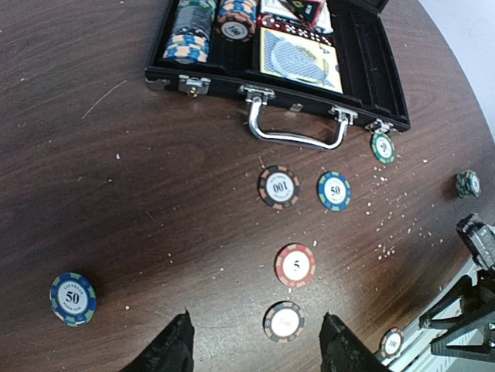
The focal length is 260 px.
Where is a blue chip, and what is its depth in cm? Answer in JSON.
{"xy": [334, 187], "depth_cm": 25.6}
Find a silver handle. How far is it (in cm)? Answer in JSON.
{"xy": [288, 139], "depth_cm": 24.3}
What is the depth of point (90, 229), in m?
0.184
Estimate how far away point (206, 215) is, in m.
0.215
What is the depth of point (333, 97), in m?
0.239
